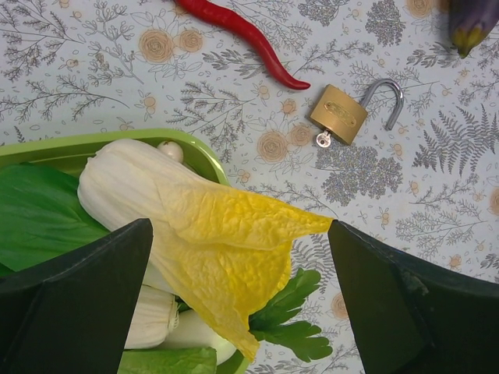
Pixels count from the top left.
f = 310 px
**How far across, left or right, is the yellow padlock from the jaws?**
right: 119mm

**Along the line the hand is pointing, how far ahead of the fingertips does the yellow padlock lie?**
236mm

